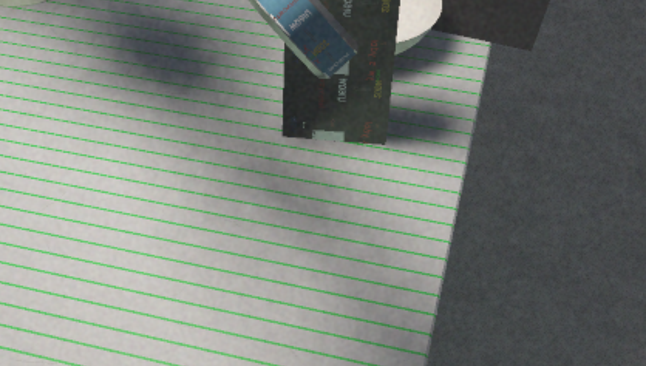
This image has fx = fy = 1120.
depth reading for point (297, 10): 29 inches
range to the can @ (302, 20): 29 inches
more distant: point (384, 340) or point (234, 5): Point (234, 5)
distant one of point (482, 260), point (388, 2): Point (482, 260)
